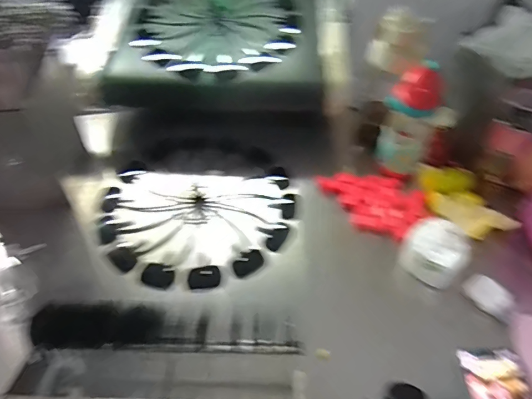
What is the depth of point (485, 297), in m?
0.551
